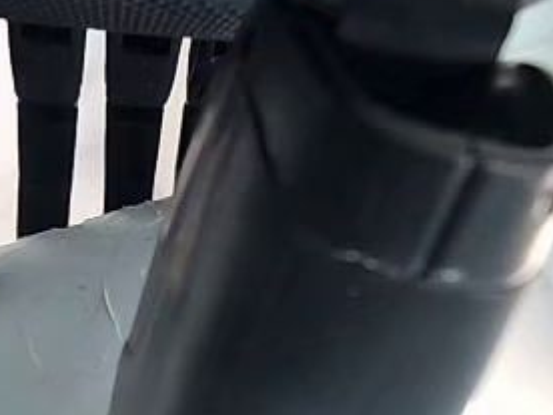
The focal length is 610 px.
the spot at pixel column 87, row 239 depth (from camera):
0.122 m
the spot at pixel column 31, row 87 depth value:
0.135 m
depth at the spot at pixel column 227, row 77:
0.061 m
distance camera to the spot at pixel column 335, row 211:
0.053 m
the spot at pixel column 197, row 259 distance from lens:
0.062 m
lens-to-spot at pixel column 383, row 25 distance:
0.056 m
the spot at pixel column 235, row 221 z distance from camera:
0.057 m
